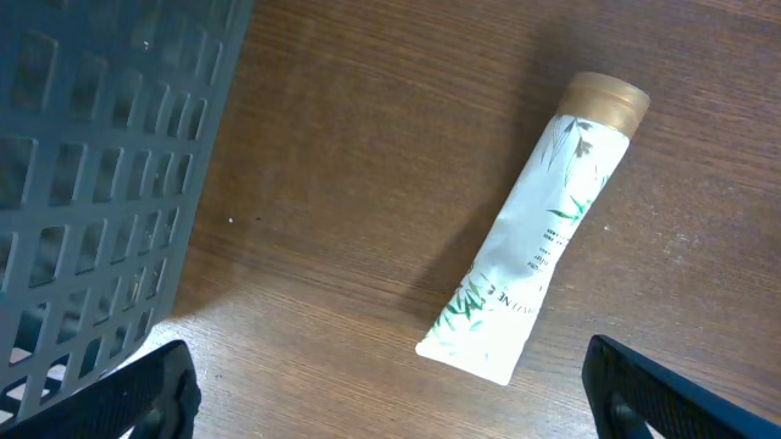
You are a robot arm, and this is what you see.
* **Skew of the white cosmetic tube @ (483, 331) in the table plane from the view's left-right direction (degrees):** 68
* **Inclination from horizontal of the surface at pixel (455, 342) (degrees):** 11
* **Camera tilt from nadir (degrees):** 7
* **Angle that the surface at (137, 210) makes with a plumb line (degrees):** 8
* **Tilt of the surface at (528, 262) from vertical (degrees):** 60
